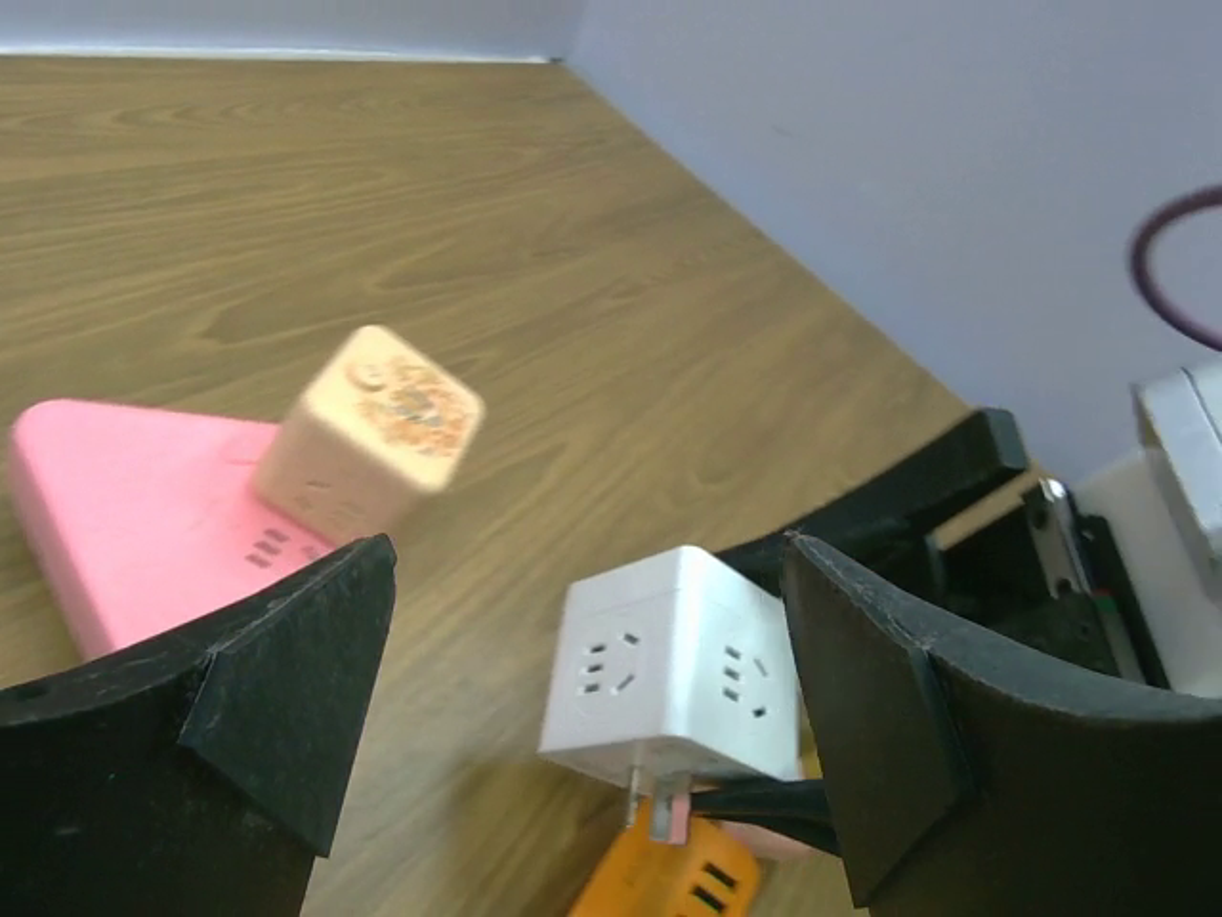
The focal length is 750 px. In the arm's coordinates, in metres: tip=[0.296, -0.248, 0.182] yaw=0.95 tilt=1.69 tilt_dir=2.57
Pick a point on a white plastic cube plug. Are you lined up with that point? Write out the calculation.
White plastic cube plug: at (673, 673)
Spot straight below the gripper: (400, 843)
Offset right in the picture ≈ 0.046 m
Offset up in the picture ≈ 0.012 m
Picture right, in the arm's axes = (cos(yaw), sin(yaw)) = (cos(0.95), sin(0.95)) = (0.582, 0.813)
Picture up, in the arm's axes = (-sin(yaw), cos(yaw)) = (-0.813, 0.582)
Move = offset right × picture right + offset up × picture up = 0.046 × (0.582, 0.813) + 0.012 × (-0.813, 0.582) = (0.017, 0.044) m
Goal = tip + move = (0.296, -0.248) + (0.017, 0.044) = (0.313, -0.204) m
Distance to move = √(0.017² + 0.044²) = 0.047 m
Lined up (within 0.02 m)? 0.047 ≥ 0.02, so no
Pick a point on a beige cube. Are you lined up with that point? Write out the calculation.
Beige cube: at (379, 430)
Spot straight below the gripper: (400, 843)
Offset right in the picture ≈ -0.047 m
Offset up in the picture ≈ 0.093 m
Picture right, in the arm's axes = (cos(yaw), sin(yaw)) = (cos(0.95), sin(0.95)) = (0.582, 0.813)
Picture up, in the arm's axes = (-sin(yaw), cos(yaw)) = (-0.813, 0.582)
Move = offset right × picture right + offset up × picture up = -0.047 × (0.582, 0.813) + 0.093 × (-0.813, 0.582) = (-0.103, 0.016) m
Goal = tip + move = (0.296, -0.248) + (-0.103, 0.016) = (0.193, -0.232) m
Distance to move = √((-0.103)² + 0.016²) = 0.104 m
Lined up (within 0.02 m)? 0.104 ≥ 0.02, so no
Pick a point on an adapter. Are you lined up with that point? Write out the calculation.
Adapter: at (149, 533)
Spot straight below the gripper: (400, 843)
Offset right in the picture ≈ -0.107 m
Offset up in the picture ≈ 0.065 m
Picture right, in the arm's axes = (cos(yaw), sin(yaw)) = (cos(0.95), sin(0.95)) = (0.582, 0.813)
Picture up, in the arm's axes = (-sin(yaw), cos(yaw)) = (-0.813, 0.582)
Move = offset right × picture right + offset up × picture up = -0.107 × (0.582, 0.813) + 0.065 × (-0.813, 0.582) = (-0.115, -0.049) m
Goal = tip + move = (0.296, -0.248) + (-0.115, -0.049) = (0.181, -0.297) m
Distance to move = √((-0.115)² + (-0.049)²) = 0.125 m
Lined up (within 0.02 m)? 0.125 ≥ 0.02, so no
